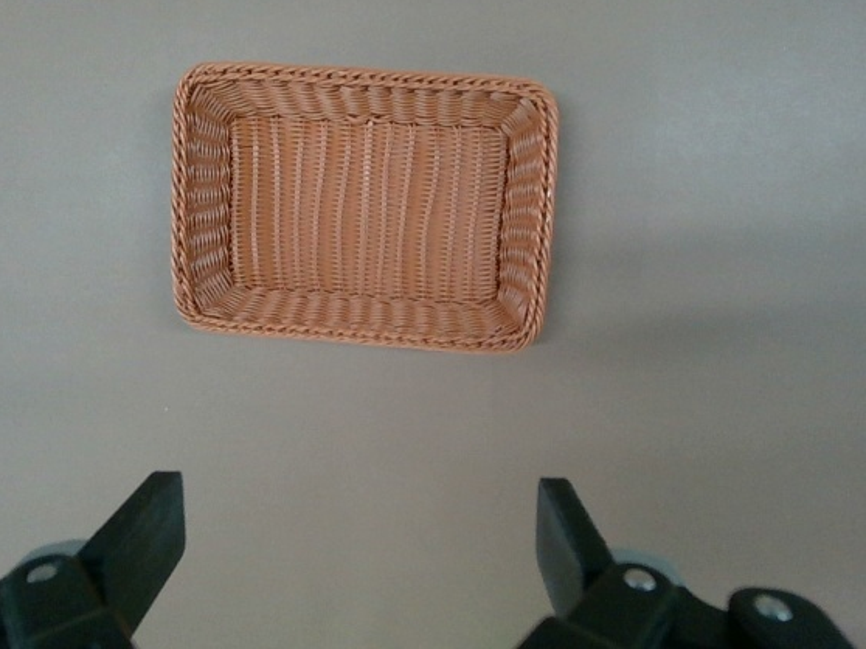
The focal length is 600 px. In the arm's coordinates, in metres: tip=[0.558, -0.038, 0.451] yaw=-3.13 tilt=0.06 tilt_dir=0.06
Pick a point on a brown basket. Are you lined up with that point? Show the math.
Brown basket: at (365, 331)
Going straight down, the gripper lands at: (414, 304)
Gap right in the image ≈ -0.044 m
Gap up in the image ≈ -0.019 m
Image right, in the arm's axes = (cos(yaw), sin(yaw)) = (cos(-3.13), sin(-3.13)) = (-1.000, -0.012)
Image up, in the arm's axes = (-sin(yaw), cos(yaw)) = (0.012, -1.000)
Move = gap right × image right + gap up × image up = -0.044 × (-1.000, -0.012) + (-0.019) × (0.012, -1.000) = (0.044, 0.020) m
Target = tip + move = (0.558, -0.038) + (0.044, 0.020) = (0.602, -0.018) m
Length of the move = √(0.044² + 0.020²) = 0.048 m
Lined up (within 0.02 m)? 0.048 ≥ 0.02, so no
